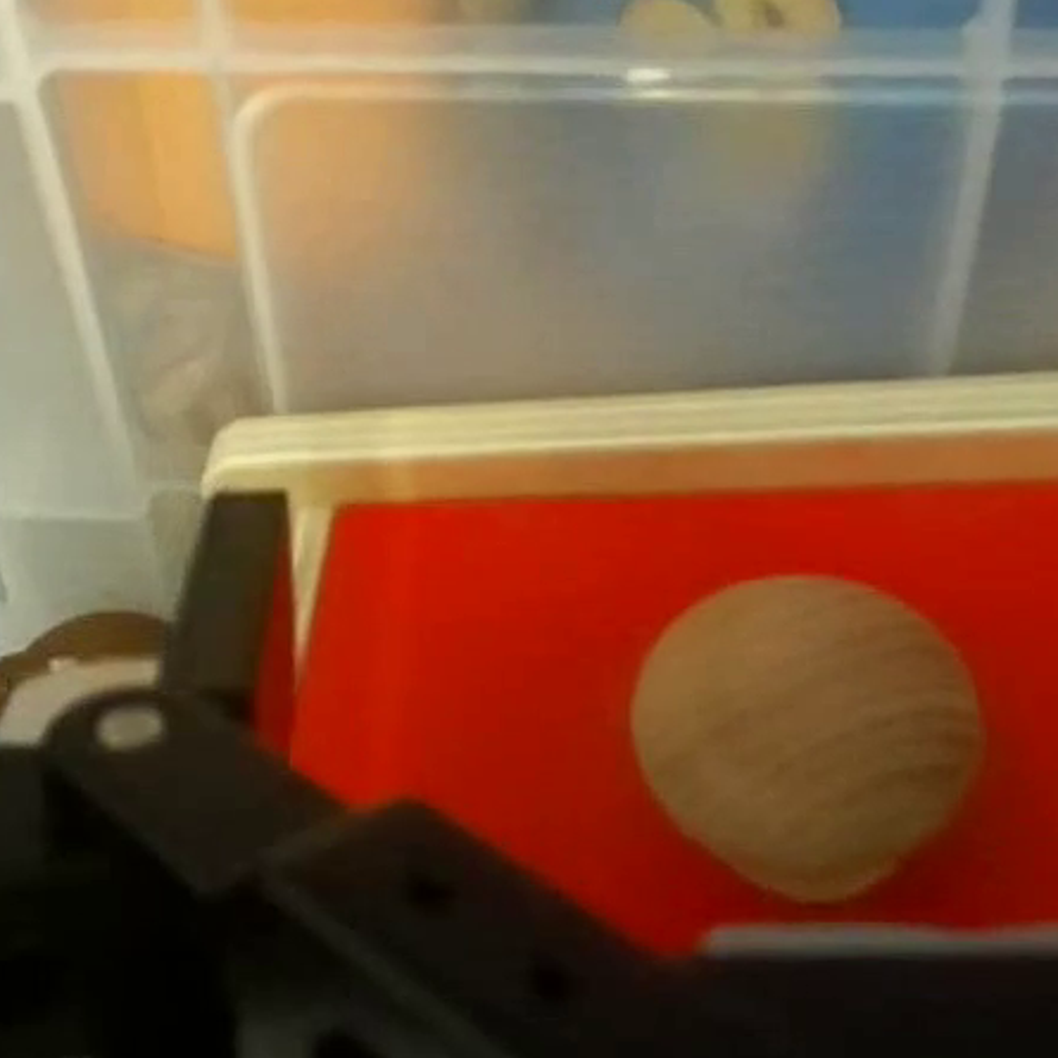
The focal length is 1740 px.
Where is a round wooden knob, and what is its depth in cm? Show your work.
Pixel: (807, 742)
Edges: (687, 609), (922, 845)
Apparent size = √((922 − 687)² + (845 − 609)²) = 333 px
True size ≈ 3.6 cm
Distance from the camera = focal length × true size ÷ apparent size = 1740 × 3.6 ÷ 333 = 18.8 cm
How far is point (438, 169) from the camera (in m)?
0.202
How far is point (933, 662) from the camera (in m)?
0.192
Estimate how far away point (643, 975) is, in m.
0.083
